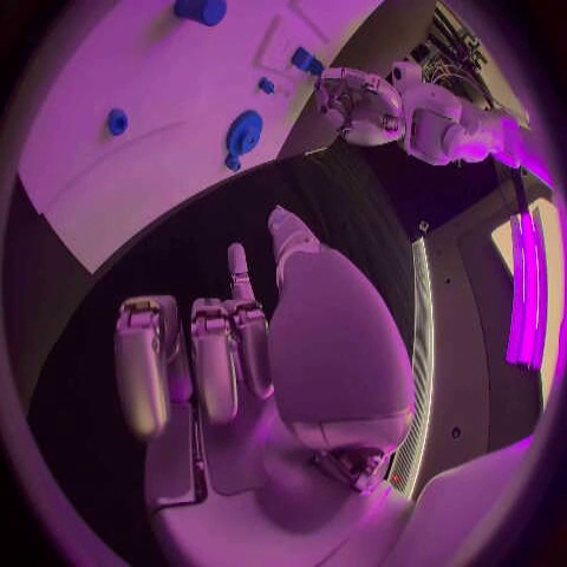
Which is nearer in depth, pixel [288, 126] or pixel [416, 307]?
pixel [288, 126]
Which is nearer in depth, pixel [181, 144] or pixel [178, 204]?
pixel [181, 144]
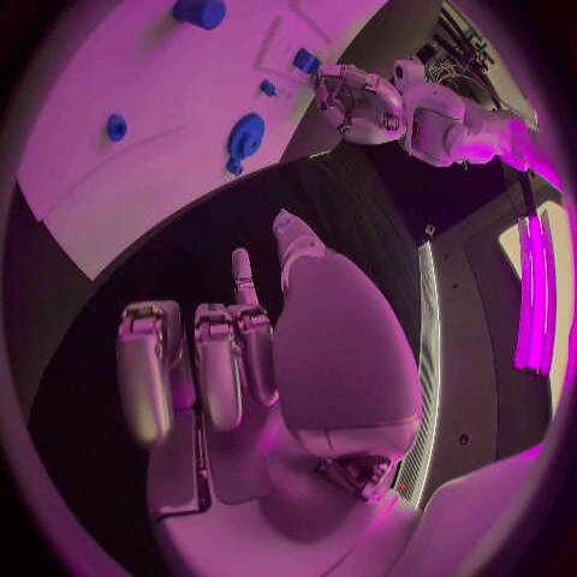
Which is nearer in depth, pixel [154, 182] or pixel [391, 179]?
pixel [154, 182]
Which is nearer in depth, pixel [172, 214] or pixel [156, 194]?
pixel [156, 194]
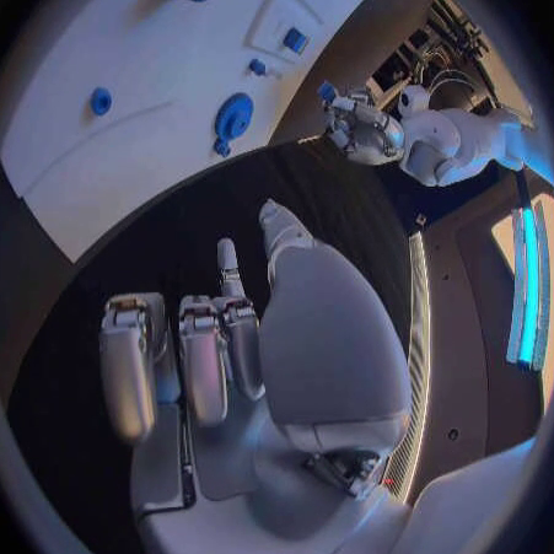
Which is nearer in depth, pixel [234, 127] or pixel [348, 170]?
pixel [234, 127]
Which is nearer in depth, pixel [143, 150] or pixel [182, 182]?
pixel [143, 150]
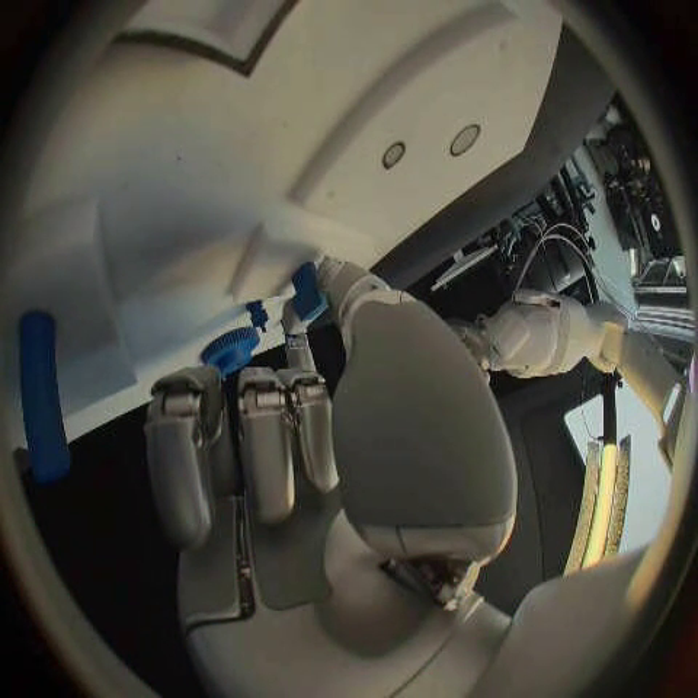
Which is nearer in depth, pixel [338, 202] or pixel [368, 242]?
pixel [338, 202]
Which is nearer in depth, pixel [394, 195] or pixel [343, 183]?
pixel [343, 183]
